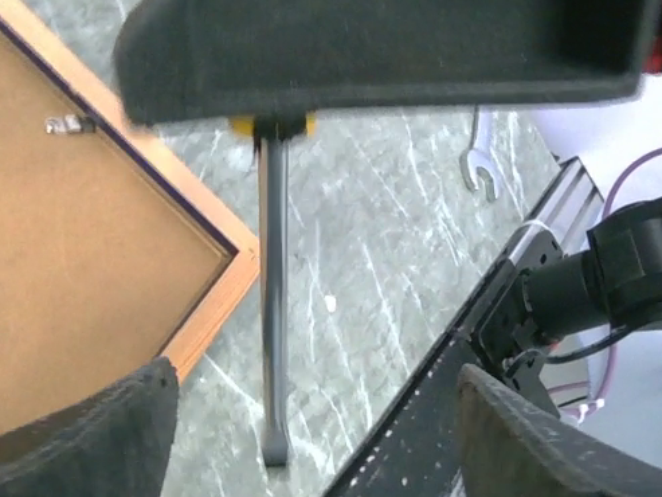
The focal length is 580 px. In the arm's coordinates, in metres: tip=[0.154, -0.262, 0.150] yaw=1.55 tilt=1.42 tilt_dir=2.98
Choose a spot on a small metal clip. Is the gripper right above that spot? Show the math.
Small metal clip: pixel (70, 125)
Going straight down, the gripper lands at: (116, 456)
Gap right in the picture ≈ -0.053 m
Gap up in the picture ≈ 0.141 m
Picture right, in the arm's axes = (cos(yaw), sin(yaw)) = (cos(1.55), sin(1.55)) = (0.021, 1.000)
Picture up, in the arm's axes = (-sin(yaw), cos(yaw)) = (-1.000, 0.021)
Move = gap right * picture right + gap up * picture up = -0.053 * (0.021, 1.000) + 0.141 * (-1.000, 0.021) = (-0.142, -0.050) m
Goal = tip + move = (0.154, -0.262) + (-0.142, -0.050) = (0.012, -0.312) m
Distance to move = sqrt((-0.142)^2 + (-0.050)^2) = 0.151 m
Lined up (within 0.02 m)? 0.151 >= 0.02, so no
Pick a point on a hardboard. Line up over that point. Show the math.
Hardboard: pixel (7, 257)
Going straight down, the gripper lands at: (116, 456)
Gap right in the picture ≈ -0.060 m
Gap up in the picture ≈ 0.068 m
Picture right, in the arm's axes = (cos(yaw), sin(yaw)) = (cos(1.55), sin(1.55)) = (0.021, 1.000)
Picture up, in the arm's axes = (-sin(yaw), cos(yaw)) = (-1.000, 0.021)
Move = gap right * picture right + gap up * picture up = -0.060 * (0.021, 1.000) + 0.068 * (-1.000, 0.021) = (-0.069, -0.059) m
Goal = tip + move = (0.154, -0.262) + (-0.069, -0.059) = (0.085, -0.321) m
Distance to move = sqrt((-0.069)^2 + (-0.059)^2) = 0.091 m
Lined up before the move (within 0.02 m)? 0.091 >= 0.02, so no
